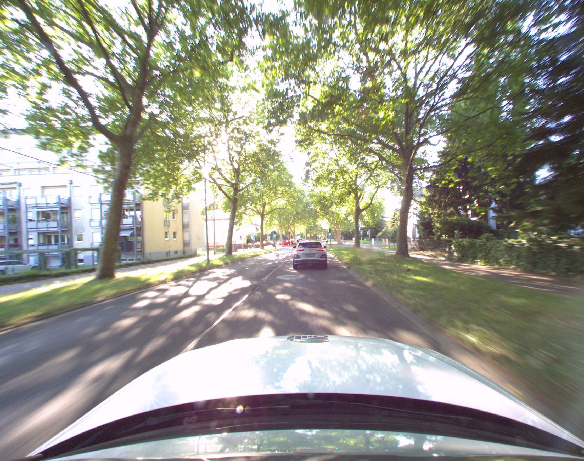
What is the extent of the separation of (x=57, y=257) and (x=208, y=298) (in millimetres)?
35812

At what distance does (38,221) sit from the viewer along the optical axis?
98.6ft

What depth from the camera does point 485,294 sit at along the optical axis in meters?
5.53

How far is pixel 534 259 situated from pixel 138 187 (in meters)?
19.4

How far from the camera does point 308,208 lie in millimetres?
58193

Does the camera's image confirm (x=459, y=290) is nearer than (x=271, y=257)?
Yes

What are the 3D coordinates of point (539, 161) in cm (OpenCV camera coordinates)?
(880, -242, 867)

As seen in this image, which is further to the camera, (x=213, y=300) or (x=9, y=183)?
(x=9, y=183)

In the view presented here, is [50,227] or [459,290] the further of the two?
[50,227]

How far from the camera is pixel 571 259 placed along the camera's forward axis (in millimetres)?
10089

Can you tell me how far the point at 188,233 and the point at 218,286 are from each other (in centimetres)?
3284

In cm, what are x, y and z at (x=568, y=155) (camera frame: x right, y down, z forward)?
(1072, -285, 939)

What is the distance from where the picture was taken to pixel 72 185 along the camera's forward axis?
3151 centimetres

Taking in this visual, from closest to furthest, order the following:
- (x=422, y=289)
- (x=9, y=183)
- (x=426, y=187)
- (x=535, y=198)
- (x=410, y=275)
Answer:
(x=422, y=289)
(x=410, y=275)
(x=535, y=198)
(x=426, y=187)
(x=9, y=183)

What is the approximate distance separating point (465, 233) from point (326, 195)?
2209 cm

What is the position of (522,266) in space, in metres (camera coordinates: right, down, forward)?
(11.91, 1.85, 12.46)

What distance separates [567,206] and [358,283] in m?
7.77

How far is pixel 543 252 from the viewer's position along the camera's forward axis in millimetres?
11334

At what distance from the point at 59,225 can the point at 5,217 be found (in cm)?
877

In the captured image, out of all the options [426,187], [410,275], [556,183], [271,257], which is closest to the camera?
[410,275]

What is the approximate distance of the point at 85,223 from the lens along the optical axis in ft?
102

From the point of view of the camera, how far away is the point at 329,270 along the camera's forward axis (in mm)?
12390

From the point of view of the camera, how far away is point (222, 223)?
65.5 m
